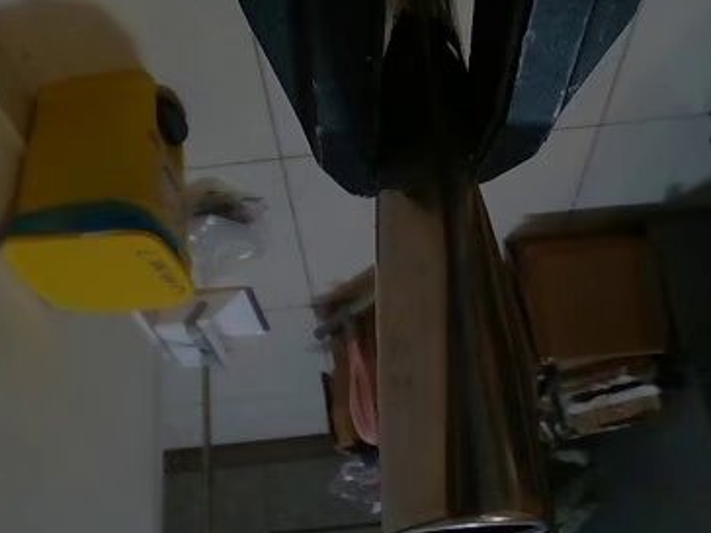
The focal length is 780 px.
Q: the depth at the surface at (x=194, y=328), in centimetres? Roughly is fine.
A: Roughly 146 cm.
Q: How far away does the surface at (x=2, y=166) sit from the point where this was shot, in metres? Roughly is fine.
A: Roughly 0.93 m.
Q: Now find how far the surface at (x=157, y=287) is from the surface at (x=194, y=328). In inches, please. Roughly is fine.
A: Roughly 20 in.
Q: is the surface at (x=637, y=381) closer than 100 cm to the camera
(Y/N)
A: N.
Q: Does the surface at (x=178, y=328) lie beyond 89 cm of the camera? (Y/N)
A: Y.
